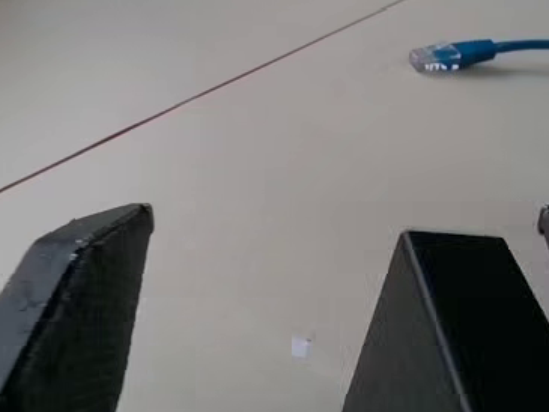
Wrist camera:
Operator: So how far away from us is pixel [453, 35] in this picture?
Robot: 0.310 metres
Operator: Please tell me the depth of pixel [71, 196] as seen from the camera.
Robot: 0.188 metres
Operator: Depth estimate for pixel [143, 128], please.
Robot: 0.218 metres
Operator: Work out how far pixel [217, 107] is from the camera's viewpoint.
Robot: 0.235 metres
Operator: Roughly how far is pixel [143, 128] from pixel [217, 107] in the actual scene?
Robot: 0.032 metres
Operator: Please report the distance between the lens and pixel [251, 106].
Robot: 0.238 metres
